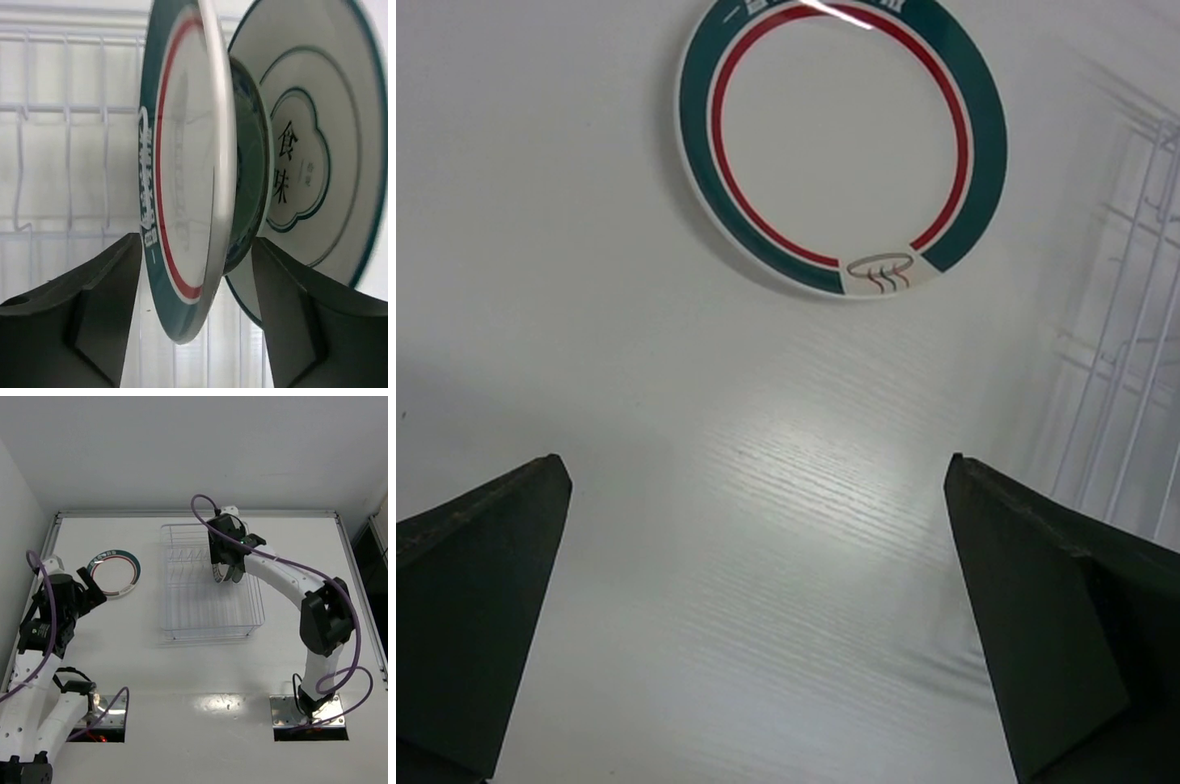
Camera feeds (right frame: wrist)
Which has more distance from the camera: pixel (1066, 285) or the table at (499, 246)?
pixel (1066, 285)
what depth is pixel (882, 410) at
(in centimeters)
37.2cm
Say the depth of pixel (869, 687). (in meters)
0.358m
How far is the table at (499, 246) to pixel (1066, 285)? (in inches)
13.3in
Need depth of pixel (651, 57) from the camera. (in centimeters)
35.2cm
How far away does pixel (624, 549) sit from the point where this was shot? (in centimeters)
32.9cm
